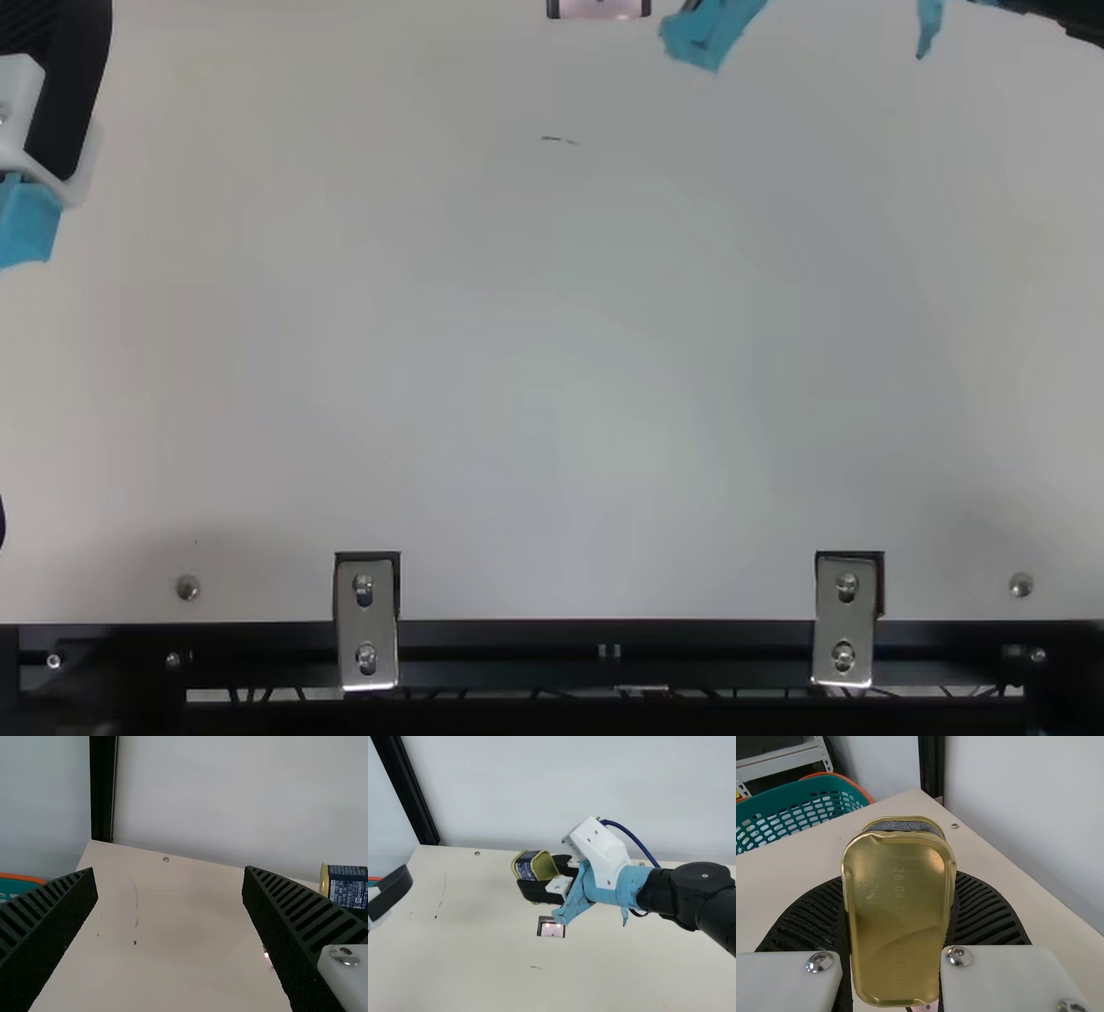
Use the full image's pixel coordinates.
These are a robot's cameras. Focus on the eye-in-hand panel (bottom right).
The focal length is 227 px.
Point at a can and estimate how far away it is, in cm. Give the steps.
Position in the image: (900, 919)
Edge pixels: (847, 912), (950, 912)
Size in the image = 950 - 847 = 103 px
Physical size ≈ 4.3 cm
Depth = focal length · physical size / size in the image = 227 · 4.3 / 103 = 9.5 cm
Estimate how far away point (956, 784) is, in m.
0.504
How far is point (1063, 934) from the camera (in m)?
0.287
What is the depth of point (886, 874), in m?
0.089
